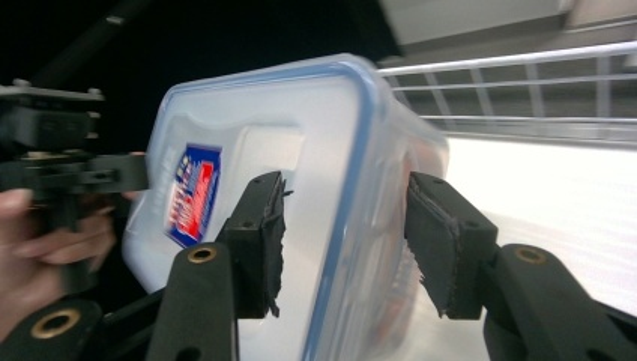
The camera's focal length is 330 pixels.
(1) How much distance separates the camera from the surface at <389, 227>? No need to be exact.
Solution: 0.10 m.
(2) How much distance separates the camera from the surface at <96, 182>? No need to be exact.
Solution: 0.21 m.
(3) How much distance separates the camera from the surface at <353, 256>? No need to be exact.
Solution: 0.09 m.
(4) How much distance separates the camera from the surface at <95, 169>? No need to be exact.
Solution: 0.21 m.
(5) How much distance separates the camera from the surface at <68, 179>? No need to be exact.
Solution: 0.21 m.
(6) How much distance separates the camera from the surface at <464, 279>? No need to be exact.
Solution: 0.07 m.
